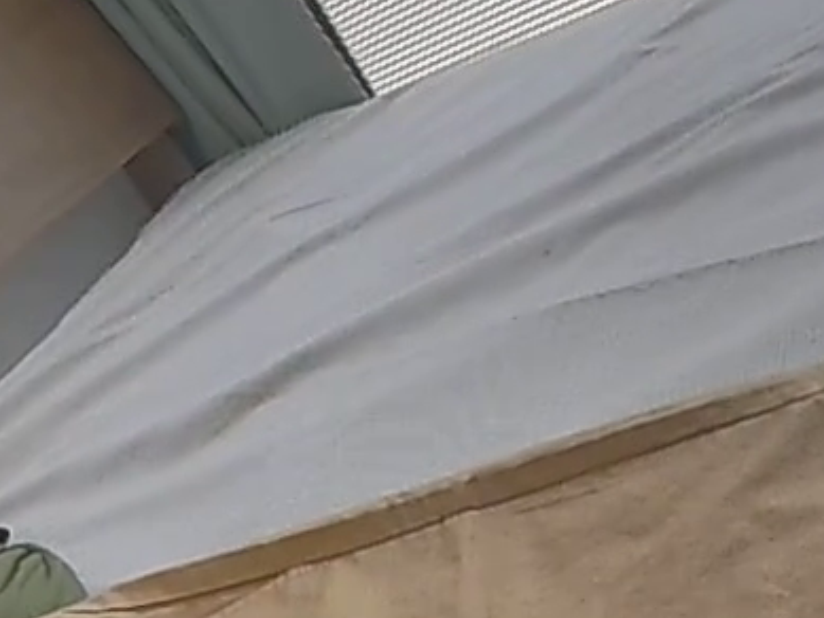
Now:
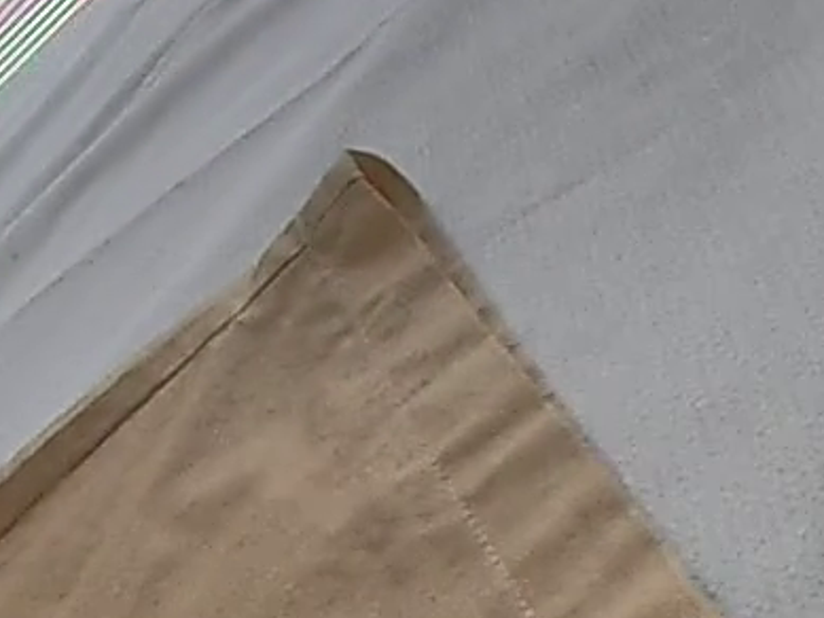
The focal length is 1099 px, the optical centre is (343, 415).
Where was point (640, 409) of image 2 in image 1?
out of view
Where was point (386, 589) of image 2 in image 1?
out of view
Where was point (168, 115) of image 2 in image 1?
[707, 187]
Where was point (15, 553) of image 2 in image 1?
[590, 494]
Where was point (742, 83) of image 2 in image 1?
out of view
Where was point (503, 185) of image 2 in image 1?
out of view
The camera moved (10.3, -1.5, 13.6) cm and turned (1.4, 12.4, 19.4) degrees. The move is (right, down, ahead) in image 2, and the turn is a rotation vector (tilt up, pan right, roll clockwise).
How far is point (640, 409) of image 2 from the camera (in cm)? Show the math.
Match in image 1: out of view, so can't triangulate
Estimated depth: about 17.3 cm
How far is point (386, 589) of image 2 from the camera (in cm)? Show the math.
Match in image 1: out of view, so can't triangulate
Estimated depth: about 18.2 cm
